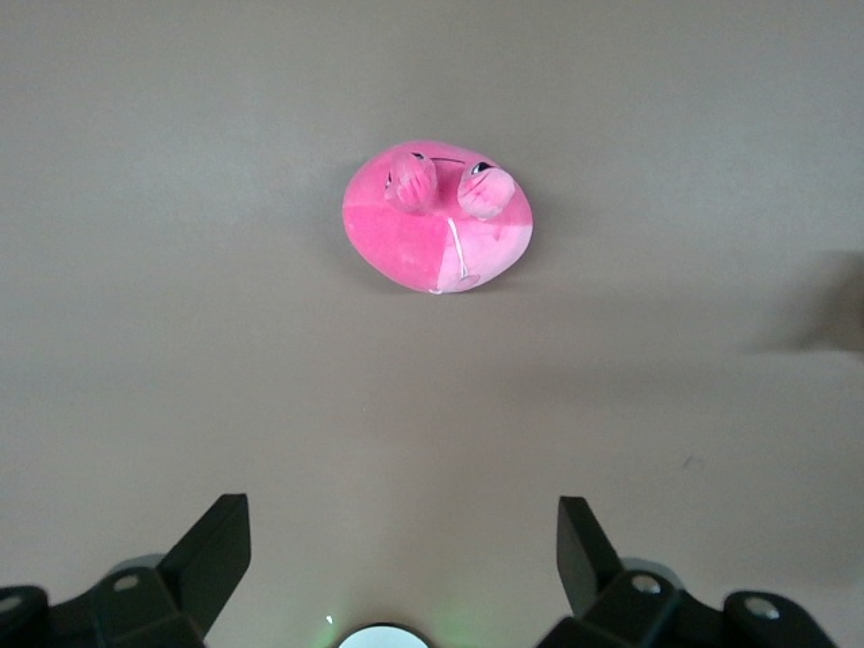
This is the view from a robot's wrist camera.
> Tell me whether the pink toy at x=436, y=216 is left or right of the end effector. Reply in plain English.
The pink toy at x=436, y=216 is positioned to the gripper's right.
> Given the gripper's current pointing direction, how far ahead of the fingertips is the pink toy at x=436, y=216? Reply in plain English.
The fingertips would come level with the pink toy at x=436, y=216 after a forward move of 12.4 in.
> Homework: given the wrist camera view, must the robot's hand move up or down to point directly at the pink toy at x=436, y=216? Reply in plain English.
To point right at the pink toy at x=436, y=216, the image-frame shift for the gripper is up.
